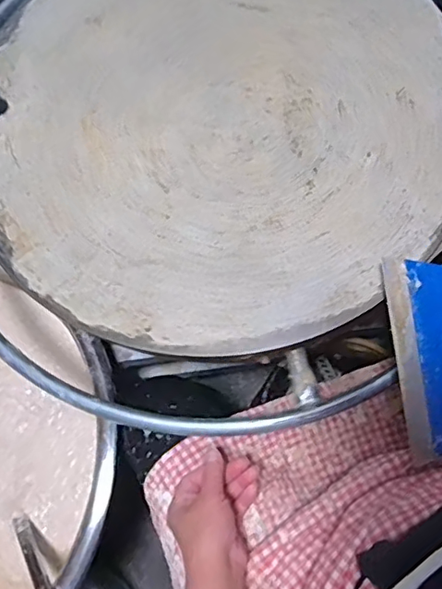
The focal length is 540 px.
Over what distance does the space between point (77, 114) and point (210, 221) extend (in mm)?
208

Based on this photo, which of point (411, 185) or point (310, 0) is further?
point (310, 0)

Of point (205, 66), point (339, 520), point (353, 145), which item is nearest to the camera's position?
point (339, 520)

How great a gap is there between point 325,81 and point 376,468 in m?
0.432

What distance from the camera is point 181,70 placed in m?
0.642

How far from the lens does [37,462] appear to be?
0.761 metres

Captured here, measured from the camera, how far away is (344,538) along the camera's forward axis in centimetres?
46.4

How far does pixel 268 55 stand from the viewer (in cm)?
63.4

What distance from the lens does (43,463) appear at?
0.760 m

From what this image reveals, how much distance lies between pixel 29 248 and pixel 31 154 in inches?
4.43

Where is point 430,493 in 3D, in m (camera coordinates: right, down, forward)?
(0.179, 0.169, 0.442)

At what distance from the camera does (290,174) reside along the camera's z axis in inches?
22.84

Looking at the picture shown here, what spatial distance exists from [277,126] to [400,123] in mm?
141

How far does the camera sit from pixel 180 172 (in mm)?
599

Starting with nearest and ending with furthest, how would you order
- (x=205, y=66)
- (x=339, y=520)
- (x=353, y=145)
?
(x=339, y=520) → (x=353, y=145) → (x=205, y=66)

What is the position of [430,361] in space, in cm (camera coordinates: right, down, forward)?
(20.3, 6.5, 49.8)

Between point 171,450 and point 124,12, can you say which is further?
point 124,12

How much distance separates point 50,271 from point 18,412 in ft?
0.932

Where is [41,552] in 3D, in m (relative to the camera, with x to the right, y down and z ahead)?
(-0.220, 0.322, 0.721)

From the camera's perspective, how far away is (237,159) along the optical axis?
59.4cm

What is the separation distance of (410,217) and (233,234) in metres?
0.188

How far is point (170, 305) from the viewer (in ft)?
1.818

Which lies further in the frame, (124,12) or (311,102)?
(124,12)
